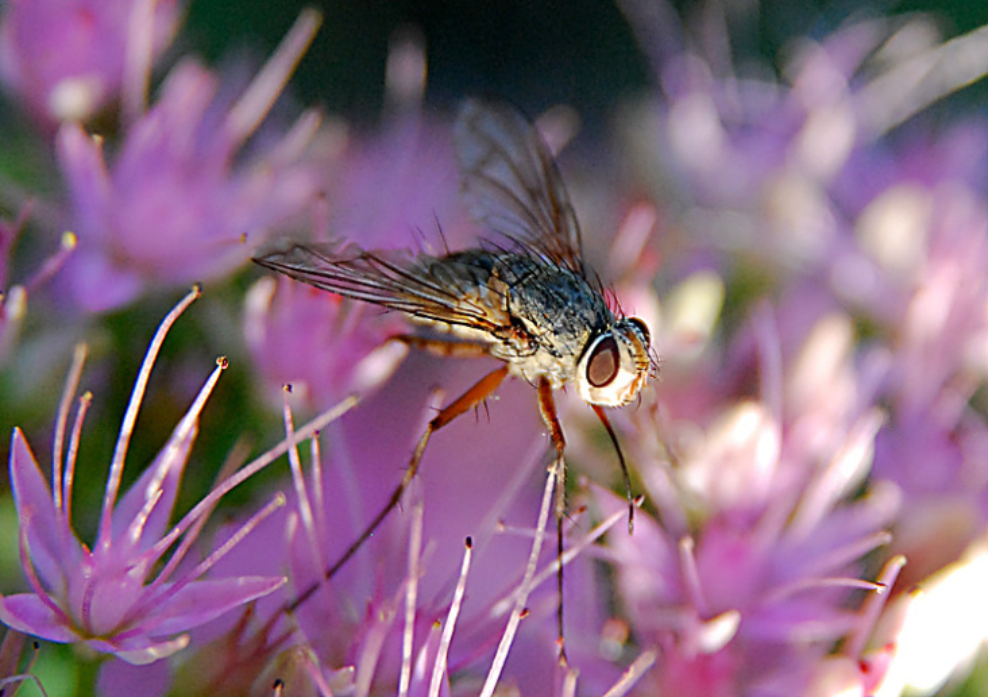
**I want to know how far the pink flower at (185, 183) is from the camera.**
5.7cm

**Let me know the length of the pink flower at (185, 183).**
1.1cm

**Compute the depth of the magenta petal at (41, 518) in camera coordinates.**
4.6cm

